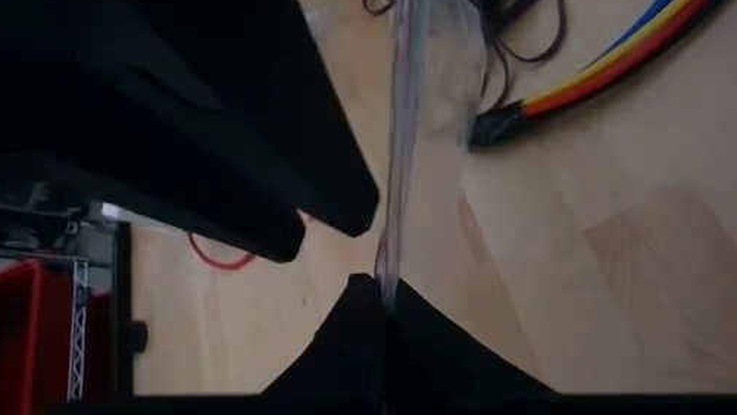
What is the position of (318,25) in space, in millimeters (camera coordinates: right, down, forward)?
(-42, -149, 389)

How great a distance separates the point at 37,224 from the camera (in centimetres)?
320.8

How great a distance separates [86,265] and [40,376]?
1.026 feet

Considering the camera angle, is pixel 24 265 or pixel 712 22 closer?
pixel 712 22

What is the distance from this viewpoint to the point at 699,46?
19.2 centimetres

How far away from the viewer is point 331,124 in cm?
8.6

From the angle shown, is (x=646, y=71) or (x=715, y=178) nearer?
(x=715, y=178)

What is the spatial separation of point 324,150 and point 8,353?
144.1cm

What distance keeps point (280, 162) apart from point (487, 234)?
183mm

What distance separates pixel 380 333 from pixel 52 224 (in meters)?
3.922

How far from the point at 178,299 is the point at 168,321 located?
3.0 centimetres

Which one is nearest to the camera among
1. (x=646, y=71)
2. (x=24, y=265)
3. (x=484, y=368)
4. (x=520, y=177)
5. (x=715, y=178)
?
(x=484, y=368)

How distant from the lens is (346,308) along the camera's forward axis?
0.086 m

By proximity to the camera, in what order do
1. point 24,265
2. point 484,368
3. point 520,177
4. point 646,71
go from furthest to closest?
point 24,265 > point 520,177 > point 646,71 > point 484,368

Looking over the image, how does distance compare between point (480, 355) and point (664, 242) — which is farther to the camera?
point (664, 242)

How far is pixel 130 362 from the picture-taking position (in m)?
0.538

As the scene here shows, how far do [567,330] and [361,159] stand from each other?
0.153 metres

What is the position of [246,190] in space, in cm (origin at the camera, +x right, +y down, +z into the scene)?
(-2.6, -0.4, 10.1)

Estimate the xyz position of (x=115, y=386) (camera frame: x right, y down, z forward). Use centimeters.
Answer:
(-29.0, 20.4, 52.3)

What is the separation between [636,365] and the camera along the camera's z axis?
0.185 meters

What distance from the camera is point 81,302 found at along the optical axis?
1.178 meters

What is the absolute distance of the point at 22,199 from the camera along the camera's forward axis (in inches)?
123.65

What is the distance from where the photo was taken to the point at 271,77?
0.241 ft
